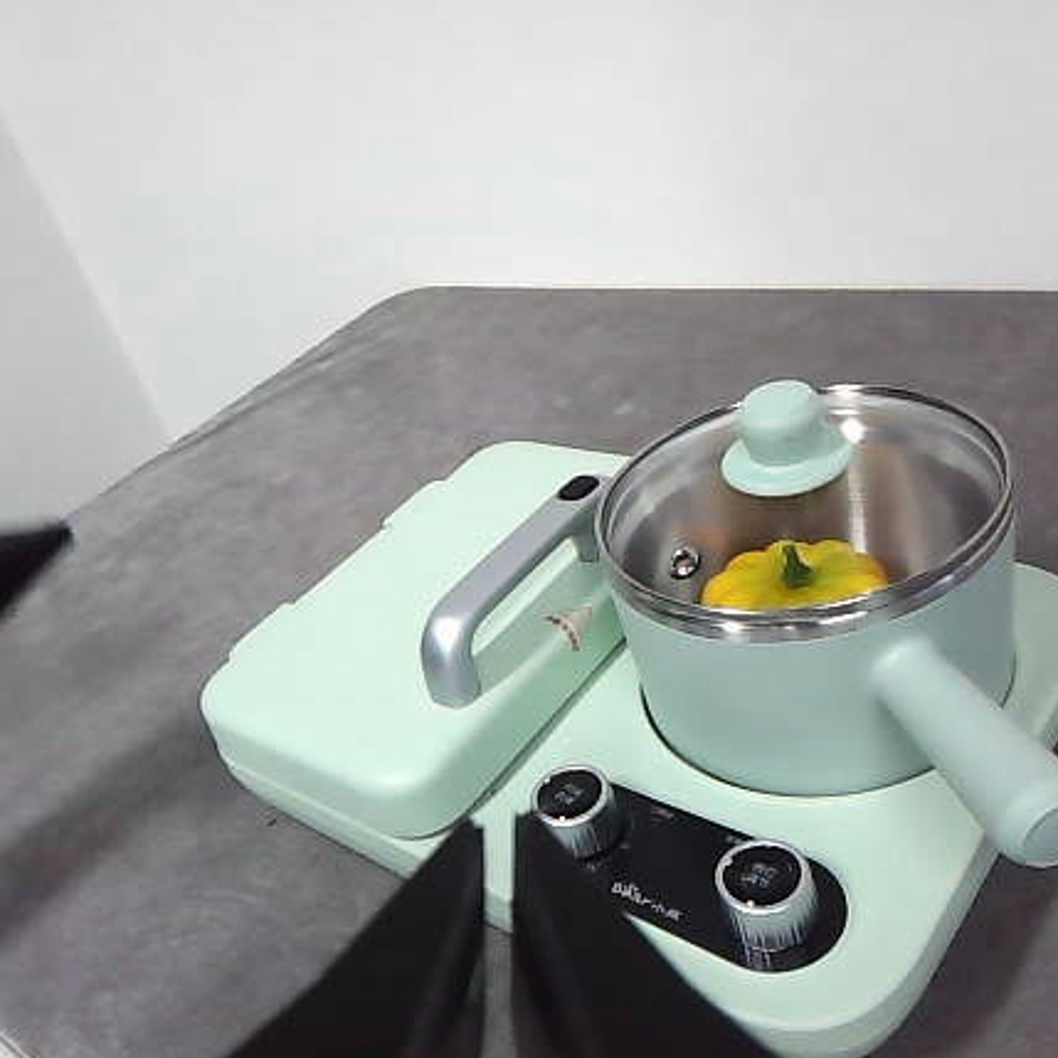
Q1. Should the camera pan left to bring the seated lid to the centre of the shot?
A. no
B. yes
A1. A

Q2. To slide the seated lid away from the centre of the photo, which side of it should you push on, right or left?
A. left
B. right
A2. A

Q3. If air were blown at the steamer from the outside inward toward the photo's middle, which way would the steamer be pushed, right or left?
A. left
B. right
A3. A

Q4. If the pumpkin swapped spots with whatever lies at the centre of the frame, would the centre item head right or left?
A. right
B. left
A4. A

